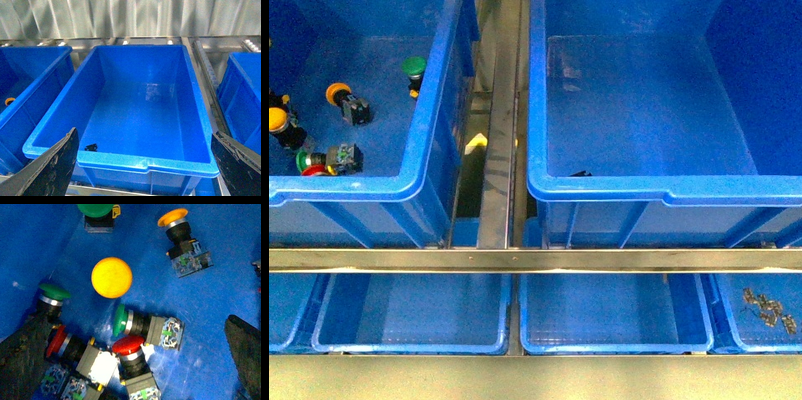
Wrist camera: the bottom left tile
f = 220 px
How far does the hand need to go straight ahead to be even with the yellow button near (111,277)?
about 93 millimetres
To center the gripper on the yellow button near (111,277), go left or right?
left
